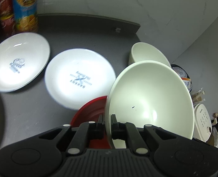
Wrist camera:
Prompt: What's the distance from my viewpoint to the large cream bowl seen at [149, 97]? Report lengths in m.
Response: Estimated at 0.201 m.

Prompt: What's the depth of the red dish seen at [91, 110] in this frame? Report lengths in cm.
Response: Close to 20.5 cm.

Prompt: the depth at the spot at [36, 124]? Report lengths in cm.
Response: The spot at [36, 124] sits about 21.3 cm away.

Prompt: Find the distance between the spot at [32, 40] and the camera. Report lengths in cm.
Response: Looks like 27.2 cm.

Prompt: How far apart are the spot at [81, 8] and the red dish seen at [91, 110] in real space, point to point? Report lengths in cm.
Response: Looks like 37.4 cm.

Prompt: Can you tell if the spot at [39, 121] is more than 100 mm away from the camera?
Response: Yes.

